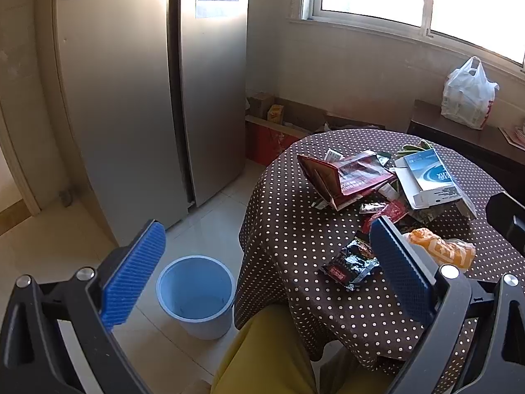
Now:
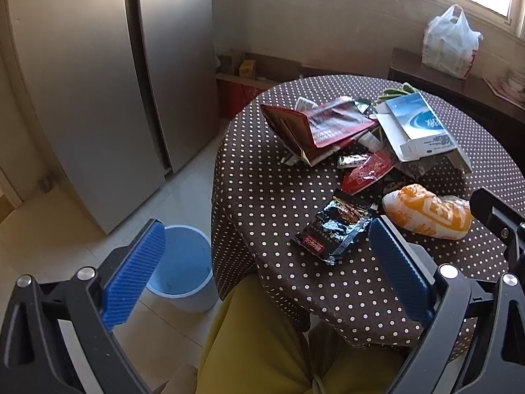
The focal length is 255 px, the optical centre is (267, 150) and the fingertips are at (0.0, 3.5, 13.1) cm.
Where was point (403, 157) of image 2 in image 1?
[415, 206]
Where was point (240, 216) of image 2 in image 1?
[276, 248]
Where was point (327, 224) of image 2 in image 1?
[349, 259]
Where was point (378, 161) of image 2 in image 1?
[394, 208]
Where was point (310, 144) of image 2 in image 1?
[338, 192]
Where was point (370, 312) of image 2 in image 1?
[381, 330]
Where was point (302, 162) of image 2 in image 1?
[330, 207]
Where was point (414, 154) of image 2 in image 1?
[425, 203]
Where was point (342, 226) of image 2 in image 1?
[361, 261]
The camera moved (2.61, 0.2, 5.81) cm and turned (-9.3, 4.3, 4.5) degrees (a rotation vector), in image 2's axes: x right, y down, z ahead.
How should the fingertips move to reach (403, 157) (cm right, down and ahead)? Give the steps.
Same point in image 1: (415, 206)
Lens distortion: too large to triangulate
Depth by eye ≈ 27.2 cm
Right of the camera ≈ 16.1 cm
Down from the camera ≈ 0.9 cm
Offset = (right, down, depth) - fingertips = (16.1, 0.9, 27.2) - (0.0, 3.5, 13.1) = (16.1, -2.6, 14.1) cm
Is that point where the fingertips would close? no
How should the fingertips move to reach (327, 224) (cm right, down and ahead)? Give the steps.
Same point in image 1: (349, 259)
Lens distortion: too large to triangulate
Depth by eye ≈ 25.5 cm
Right of the camera ≈ 6.3 cm
Down from the camera ≈ 7.8 cm
Offset = (right, down, depth) - fingertips = (6.3, 7.8, 25.5) - (0.0, 3.5, 13.1) = (6.3, 4.3, 12.4) cm
Is that point where the fingertips would close? no
